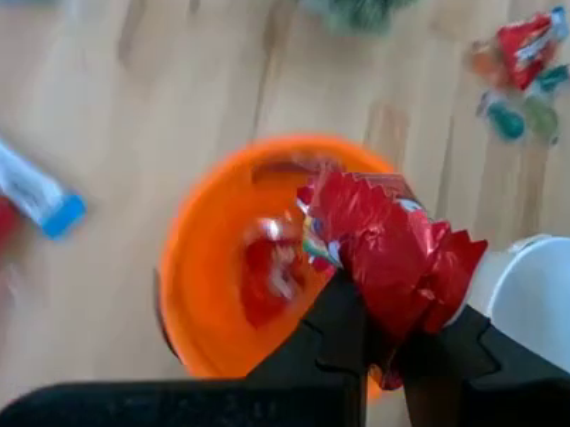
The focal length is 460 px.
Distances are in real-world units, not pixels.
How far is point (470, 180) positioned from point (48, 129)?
0.37m

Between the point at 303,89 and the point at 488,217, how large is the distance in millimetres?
224

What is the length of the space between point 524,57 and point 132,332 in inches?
17.35

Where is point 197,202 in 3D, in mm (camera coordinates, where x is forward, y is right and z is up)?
(257, -47, 6)

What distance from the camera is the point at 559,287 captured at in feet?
1.29

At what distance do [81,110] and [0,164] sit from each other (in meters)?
0.07

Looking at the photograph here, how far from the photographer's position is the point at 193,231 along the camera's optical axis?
0.882ft

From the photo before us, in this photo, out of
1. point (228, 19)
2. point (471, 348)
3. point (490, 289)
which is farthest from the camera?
point (228, 19)

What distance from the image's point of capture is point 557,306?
1.315ft

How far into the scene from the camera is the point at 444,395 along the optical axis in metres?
0.06

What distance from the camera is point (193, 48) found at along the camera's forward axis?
1.284 feet

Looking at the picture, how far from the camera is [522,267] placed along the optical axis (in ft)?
1.37

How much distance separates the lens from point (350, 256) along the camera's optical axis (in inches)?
3.69

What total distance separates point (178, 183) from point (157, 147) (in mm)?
33

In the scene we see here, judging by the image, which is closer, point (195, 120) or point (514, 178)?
point (195, 120)

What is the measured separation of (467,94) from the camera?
0.45 meters

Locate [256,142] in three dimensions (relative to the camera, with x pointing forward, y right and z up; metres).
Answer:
(0.399, -0.023, 0.061)

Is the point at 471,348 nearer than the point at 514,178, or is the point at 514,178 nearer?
the point at 471,348

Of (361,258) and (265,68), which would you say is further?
(265,68)

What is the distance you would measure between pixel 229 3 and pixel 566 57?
0.37 metres

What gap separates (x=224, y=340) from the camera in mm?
318

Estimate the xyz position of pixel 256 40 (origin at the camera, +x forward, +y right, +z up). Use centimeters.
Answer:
(40.3, -2.4, 15.1)

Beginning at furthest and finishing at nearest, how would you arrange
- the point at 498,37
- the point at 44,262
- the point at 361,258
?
the point at 498,37 → the point at 44,262 → the point at 361,258
